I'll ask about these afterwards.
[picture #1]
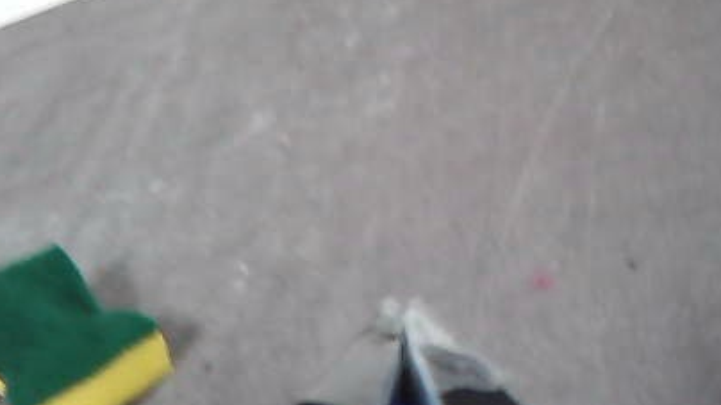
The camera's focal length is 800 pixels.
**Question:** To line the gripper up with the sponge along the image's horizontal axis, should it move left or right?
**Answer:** Left

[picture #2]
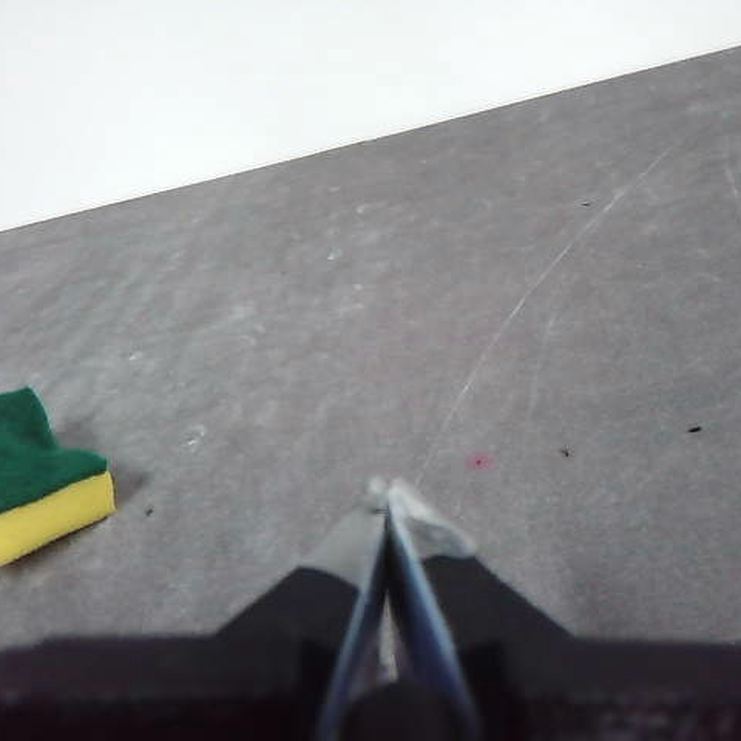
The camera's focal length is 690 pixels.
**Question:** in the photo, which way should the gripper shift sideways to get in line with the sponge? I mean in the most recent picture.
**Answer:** Left

